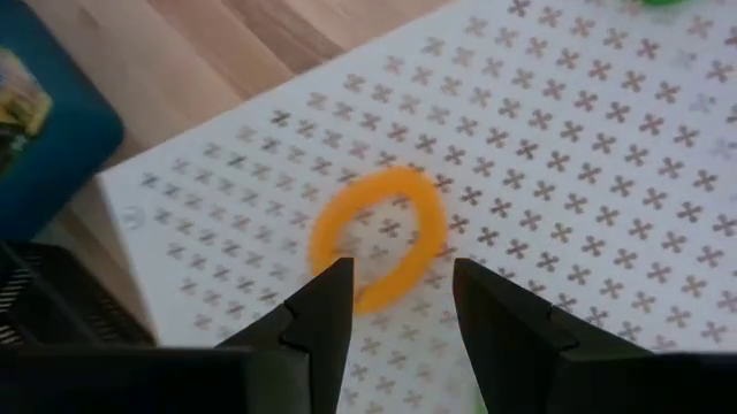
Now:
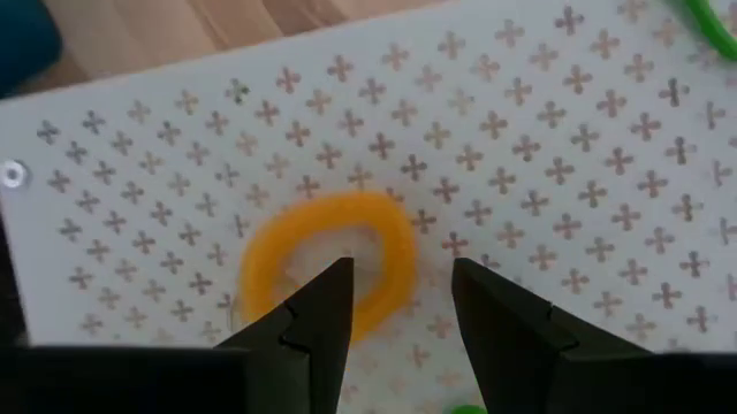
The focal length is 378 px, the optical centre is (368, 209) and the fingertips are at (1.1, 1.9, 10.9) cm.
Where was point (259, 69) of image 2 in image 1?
[293, 98]
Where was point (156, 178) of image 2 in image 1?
[232, 197]
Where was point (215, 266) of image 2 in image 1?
[288, 254]
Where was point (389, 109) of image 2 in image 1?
[399, 104]
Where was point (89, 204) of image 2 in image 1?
[186, 228]
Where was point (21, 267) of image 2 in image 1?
[145, 287]
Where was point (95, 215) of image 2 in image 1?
[191, 235]
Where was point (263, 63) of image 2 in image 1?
[295, 93]
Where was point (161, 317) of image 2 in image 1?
[253, 305]
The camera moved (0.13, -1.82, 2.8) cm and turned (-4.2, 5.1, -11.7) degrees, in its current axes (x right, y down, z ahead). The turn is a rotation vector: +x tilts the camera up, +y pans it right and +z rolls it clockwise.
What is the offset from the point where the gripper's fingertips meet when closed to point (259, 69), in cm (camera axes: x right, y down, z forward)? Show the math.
In image 1: (293, 98)
Lens distortion: small
Without the rotation = (293, 98) rotated by (4.2, -5.1, 11.7) degrees = (283, 48)
Disparity in x = 283 - 259 = 24 px
Pixels from centre = 283 - 368 = -85 px
Depth = (focal length · move right - pixels from centre · move ahead) / disparity = (378 · 0.13 - (-85) · 2.8) / 24 = (49.14 - (-238)) / 24 = 287.14 / 24 = 12.0 cm
Right of the camera = (x - centre x) · depth / focal length = (259 - 368) · 12.0 / 378 = -3.5 cm
Down from the camera = (y - centre y) · depth / focal length = (69 - 209) · 12.0 / 378 = -4.4 cm
From the fingertips = (right, down, depth) - fingertips = (-3.5, -4.4, 12.0) - (1.1, 1.9, 10.9) = (-4.6, -6.3, 1.1) cm
Would the fingertips close on that exact spot? no
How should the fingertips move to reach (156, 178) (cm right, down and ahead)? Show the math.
In image 1: (232, 197)
Lens distortion: small
Without the rotation = (232, 197) rotated by (4.2, -5.1, 11.7) degrees = (200, 136)
Disparity in x = 200 - 156 = 44 px
Pixels from centre = 200 - 368 = -168 px
Depth = (focal length · move right - pixels from centre · move ahead) / disparity = (378 · 0.13 - (-168) · 2.8) / 44 = (49.14 - (-470.4)) / 44 = 519.54 / 44 = 11.8 cm
Right of the camera = (x - centre x) · depth / focal length = (156 - 368) · 11.8 / 378 = -6.6 cm
Down from the camera = (y - centre y) · depth / focal length = (178 - 209) · 11.8 / 378 = -1.0 cm
From the fingertips = (right, down, depth) - fingertips = (-6.6, -1.0, 11.8) - (1.1, 1.9, 10.9) = (-7.7, -2.9, 0.9) cm
Would the fingertips close on that exact spot? no
